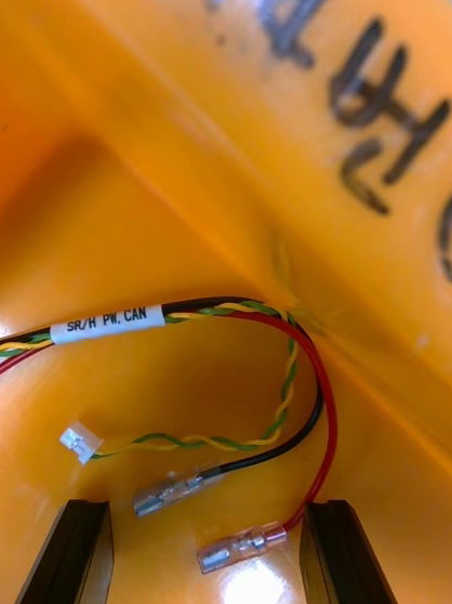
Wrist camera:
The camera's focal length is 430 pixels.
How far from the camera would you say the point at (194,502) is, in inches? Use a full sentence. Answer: In camera coordinates, the point at (194,502) has a depth of 4.1 inches.
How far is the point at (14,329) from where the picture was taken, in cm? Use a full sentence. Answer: The point at (14,329) has a depth from the camera of 9.2 centimetres.
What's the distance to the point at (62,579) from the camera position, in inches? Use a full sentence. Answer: The point at (62,579) is at a depth of 3.0 inches.
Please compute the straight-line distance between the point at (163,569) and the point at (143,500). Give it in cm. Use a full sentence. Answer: The point at (163,569) and the point at (143,500) sit about 2.3 centimetres from each other.
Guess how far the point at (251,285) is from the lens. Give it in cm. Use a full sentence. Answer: The depth of the point at (251,285) is 9.5 centimetres.
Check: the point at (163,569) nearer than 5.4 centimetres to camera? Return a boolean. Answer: False
